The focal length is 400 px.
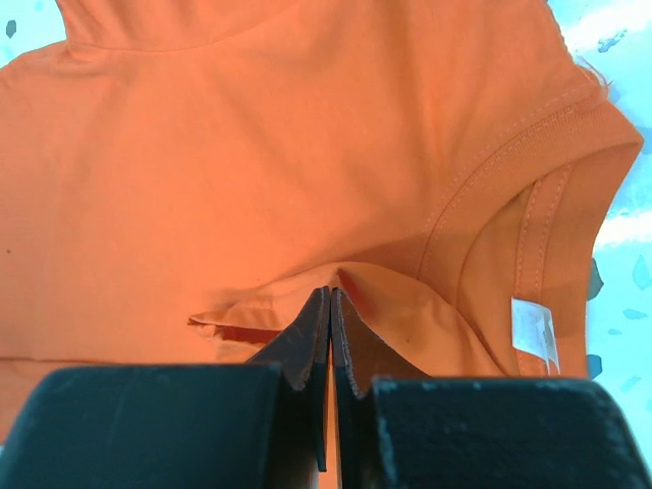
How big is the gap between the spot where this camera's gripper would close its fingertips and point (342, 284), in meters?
0.050

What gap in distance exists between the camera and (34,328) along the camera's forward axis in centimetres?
36.3

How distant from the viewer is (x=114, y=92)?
24.3cm

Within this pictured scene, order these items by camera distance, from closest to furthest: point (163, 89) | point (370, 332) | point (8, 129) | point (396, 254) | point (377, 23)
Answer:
1. point (370, 332)
2. point (377, 23)
3. point (396, 254)
4. point (163, 89)
5. point (8, 129)

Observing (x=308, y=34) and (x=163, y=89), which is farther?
(x=163, y=89)

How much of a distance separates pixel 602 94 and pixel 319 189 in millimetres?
128

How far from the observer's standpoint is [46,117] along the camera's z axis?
0.895ft

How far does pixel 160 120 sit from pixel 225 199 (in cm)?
6.1

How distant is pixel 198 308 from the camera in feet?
0.892

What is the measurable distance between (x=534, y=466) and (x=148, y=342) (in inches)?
12.72

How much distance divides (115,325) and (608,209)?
0.333 meters

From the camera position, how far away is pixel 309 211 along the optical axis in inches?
8.47

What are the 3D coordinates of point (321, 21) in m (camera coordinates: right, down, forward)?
(-0.006, -0.106, 0.184)

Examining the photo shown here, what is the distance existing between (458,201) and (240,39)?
0.445 ft

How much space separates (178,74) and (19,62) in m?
0.135

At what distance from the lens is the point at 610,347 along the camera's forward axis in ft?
0.594

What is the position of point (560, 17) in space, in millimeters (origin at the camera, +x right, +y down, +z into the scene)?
(86, -89, 151)

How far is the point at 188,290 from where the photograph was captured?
0.270m

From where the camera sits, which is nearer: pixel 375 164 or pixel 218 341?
pixel 375 164

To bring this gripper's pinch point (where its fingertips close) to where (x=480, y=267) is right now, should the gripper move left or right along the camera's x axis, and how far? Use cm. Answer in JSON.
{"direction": "right", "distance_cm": 7.0}

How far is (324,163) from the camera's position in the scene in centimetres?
20.5

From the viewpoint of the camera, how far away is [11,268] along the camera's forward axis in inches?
13.63

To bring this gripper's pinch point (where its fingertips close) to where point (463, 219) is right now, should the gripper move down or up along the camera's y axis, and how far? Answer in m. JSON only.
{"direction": "up", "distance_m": 0.032}

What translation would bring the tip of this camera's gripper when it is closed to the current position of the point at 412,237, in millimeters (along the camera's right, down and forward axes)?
(40, -24, 47)

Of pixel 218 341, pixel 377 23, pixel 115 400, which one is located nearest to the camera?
pixel 115 400

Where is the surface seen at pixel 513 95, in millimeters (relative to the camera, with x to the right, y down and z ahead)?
(73, -63, 162)
